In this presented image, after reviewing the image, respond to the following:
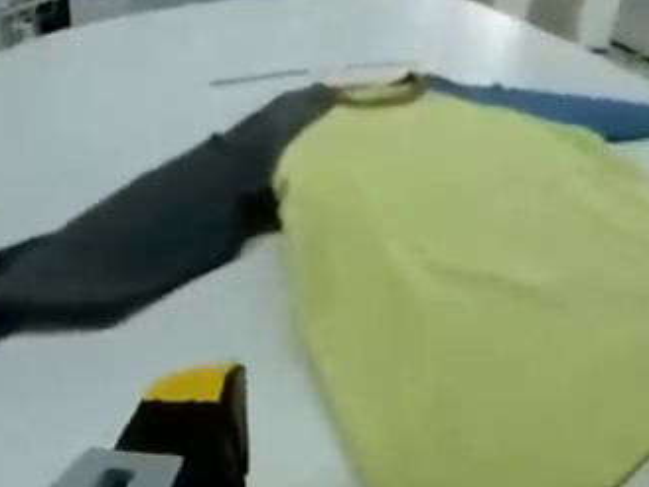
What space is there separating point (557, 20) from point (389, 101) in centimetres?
395.8

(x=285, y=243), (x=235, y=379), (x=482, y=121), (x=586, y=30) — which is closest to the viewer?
(x=235, y=379)

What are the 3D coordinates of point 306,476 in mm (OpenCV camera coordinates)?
(-16, 106, 174)

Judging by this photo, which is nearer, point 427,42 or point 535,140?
point 535,140

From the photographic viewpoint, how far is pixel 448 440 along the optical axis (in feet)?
0.561

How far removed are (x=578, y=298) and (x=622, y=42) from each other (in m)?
4.964

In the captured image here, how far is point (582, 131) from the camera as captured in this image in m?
0.349

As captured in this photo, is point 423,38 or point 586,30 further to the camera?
point 586,30

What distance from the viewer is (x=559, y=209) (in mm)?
278

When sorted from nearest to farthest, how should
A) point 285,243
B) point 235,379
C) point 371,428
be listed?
1. point 235,379
2. point 371,428
3. point 285,243

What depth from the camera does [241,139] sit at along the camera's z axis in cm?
36.2

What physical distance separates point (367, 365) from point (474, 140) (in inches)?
9.53

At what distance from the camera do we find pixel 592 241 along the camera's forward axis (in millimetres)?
253

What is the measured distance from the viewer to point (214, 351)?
0.218 m

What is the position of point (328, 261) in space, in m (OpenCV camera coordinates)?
(0.002, 0.011, 0.253)

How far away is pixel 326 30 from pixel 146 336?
1.929ft

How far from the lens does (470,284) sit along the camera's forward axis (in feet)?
0.767

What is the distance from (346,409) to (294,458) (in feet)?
0.117

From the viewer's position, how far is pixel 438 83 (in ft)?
1.480

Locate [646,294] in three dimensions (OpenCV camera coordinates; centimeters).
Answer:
(20.9, 4.1, 21.8)

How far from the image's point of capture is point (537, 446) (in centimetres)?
16.4

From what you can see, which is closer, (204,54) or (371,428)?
(371,428)

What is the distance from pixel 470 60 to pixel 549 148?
27.3cm
